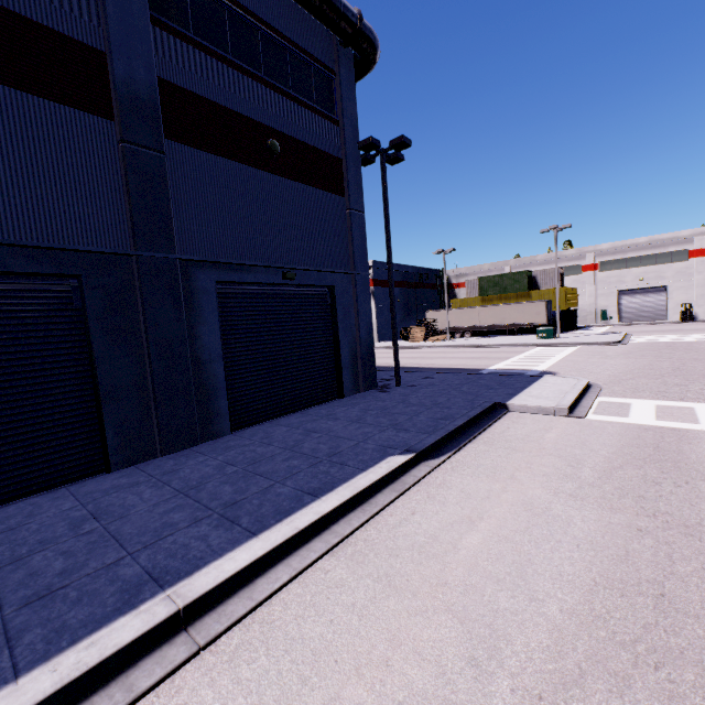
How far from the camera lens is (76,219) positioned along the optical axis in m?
7.55

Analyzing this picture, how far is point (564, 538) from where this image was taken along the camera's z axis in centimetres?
484

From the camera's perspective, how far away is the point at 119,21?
26.2 ft

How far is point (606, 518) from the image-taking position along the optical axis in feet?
17.1

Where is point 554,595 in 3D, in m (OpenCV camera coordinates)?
(2.23, 2.68, 3.89)

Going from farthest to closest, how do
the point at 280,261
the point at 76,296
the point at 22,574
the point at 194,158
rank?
the point at 280,261 → the point at 194,158 → the point at 76,296 → the point at 22,574

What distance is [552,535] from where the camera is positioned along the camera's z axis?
16.1 feet

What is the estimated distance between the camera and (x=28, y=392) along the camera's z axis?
7.20 m

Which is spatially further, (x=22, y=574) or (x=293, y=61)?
(x=293, y=61)

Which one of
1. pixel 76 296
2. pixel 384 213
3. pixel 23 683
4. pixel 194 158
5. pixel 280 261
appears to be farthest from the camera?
pixel 384 213

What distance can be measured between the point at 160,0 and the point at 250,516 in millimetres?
12478

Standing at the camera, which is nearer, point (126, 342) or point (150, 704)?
point (150, 704)

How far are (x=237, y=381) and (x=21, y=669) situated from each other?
25.8 feet

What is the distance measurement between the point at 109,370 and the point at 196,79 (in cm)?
806

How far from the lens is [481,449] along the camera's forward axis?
8172 mm

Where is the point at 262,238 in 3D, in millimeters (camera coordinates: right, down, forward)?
(-2839, -3606, 11148)

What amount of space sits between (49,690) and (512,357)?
24778mm

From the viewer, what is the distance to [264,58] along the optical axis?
11398 millimetres

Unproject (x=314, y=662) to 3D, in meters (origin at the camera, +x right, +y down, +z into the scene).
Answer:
(-0.36, 2.94, 3.34)

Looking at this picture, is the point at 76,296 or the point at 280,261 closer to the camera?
the point at 76,296

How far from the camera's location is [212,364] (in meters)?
9.84

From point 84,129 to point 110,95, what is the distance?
1.13 metres

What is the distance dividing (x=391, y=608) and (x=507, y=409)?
8.57m
